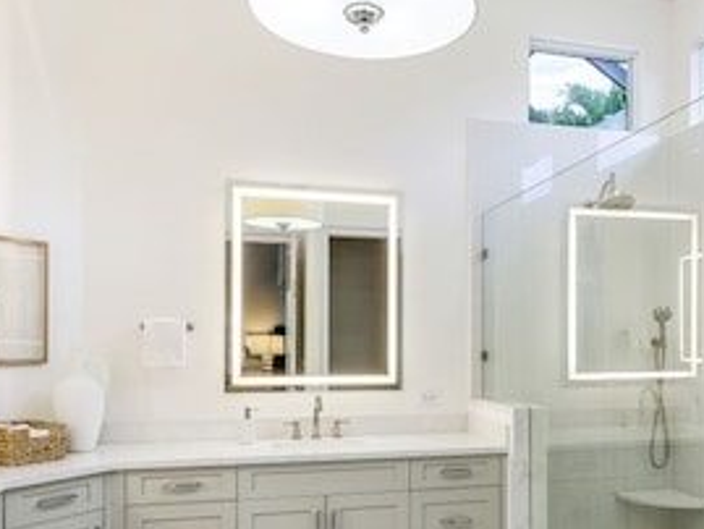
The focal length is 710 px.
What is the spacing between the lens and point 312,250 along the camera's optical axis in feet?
12.2

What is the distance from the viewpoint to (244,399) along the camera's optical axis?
11.8 feet

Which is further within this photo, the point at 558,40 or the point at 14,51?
the point at 558,40

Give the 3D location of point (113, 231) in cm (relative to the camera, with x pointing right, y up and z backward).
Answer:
(-110, 13, -357)

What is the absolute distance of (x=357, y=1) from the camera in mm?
1719

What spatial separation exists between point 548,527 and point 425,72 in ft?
7.93

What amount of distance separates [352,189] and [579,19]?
1.68 metres

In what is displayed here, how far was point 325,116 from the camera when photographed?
3804 mm

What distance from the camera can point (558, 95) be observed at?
13.7 feet

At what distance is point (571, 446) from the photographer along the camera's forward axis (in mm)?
3163

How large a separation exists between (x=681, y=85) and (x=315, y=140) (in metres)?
2.15

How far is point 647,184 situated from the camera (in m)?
3.00

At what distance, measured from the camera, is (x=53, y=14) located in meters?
3.54

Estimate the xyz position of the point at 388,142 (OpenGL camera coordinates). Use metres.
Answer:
(0.22, 0.62, -3.84)

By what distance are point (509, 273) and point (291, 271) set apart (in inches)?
44.1

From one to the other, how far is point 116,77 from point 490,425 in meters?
2.45

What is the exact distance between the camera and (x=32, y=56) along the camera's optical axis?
11.3ft

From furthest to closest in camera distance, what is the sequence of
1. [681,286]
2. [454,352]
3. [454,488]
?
[454,352] → [454,488] → [681,286]

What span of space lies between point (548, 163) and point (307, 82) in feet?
4.38

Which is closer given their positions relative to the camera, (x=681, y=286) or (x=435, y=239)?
(x=681, y=286)

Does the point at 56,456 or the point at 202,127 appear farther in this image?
the point at 202,127

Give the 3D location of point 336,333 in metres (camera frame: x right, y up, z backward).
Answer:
(-0.06, -0.37, -3.71)

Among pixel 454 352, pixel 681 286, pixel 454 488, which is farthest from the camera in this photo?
pixel 454 352
